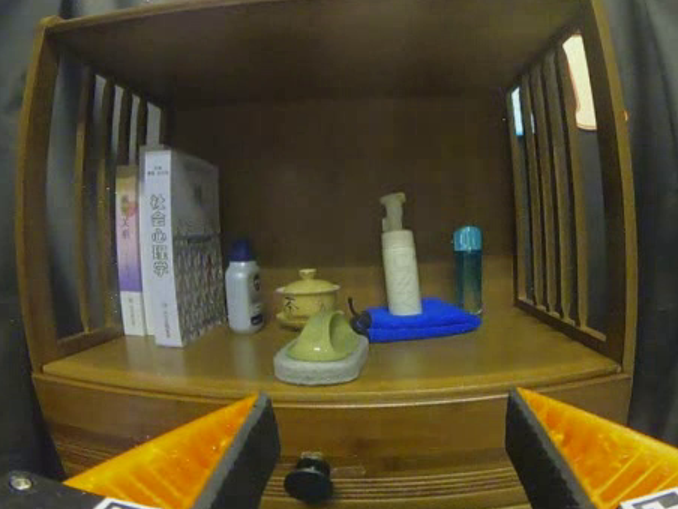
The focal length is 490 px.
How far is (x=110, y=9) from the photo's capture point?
3.576 ft

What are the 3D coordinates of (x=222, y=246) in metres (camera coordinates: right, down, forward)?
(-0.172, -0.010, 0.713)

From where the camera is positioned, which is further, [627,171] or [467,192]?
[467,192]

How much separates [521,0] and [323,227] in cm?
44.3

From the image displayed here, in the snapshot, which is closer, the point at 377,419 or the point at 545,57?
the point at 377,419

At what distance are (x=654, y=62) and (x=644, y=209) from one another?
47.2cm

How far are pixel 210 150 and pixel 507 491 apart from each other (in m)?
0.636

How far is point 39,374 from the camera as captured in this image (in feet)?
1.295

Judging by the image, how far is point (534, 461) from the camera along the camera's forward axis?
117mm

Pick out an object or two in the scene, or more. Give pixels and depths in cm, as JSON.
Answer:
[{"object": "white bottle", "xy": [243, 289], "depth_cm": 58.2}, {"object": "drawer", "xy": [392, 472], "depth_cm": 37.1}, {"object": "lidded pot", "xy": [308, 296], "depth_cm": 58.9}, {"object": "pump bottle", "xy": [401, 259], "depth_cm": 61.8}, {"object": "blue cloth", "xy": [422, 322], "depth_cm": 54.5}, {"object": "blue bottle", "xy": [468, 266], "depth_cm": 60.3}]

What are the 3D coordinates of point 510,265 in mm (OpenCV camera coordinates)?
(249, 22, 689)

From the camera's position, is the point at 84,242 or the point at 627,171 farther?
the point at 84,242

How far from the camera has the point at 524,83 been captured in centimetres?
57.0

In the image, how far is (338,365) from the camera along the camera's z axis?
0.399m

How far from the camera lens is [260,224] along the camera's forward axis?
2.328 ft

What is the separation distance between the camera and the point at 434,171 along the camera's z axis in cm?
68.8

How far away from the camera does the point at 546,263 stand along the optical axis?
54.4 centimetres

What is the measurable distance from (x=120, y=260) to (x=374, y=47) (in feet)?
1.351
